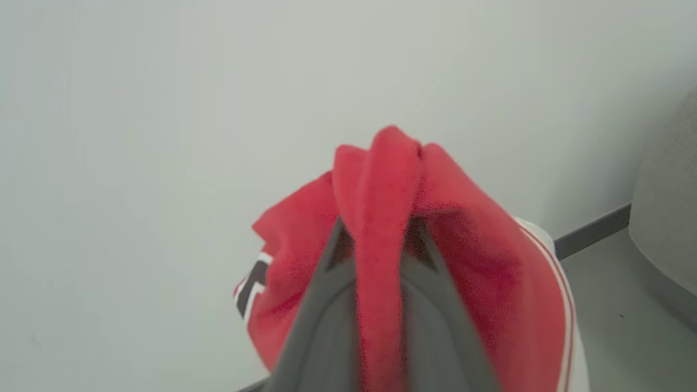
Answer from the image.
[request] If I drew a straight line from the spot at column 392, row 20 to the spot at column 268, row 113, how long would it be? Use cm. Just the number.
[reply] 14.1
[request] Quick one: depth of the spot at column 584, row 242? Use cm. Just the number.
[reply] 66.4
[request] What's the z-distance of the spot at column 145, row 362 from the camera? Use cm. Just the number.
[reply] 48.8
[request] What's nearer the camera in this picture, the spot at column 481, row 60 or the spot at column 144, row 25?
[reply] spot at column 144, row 25
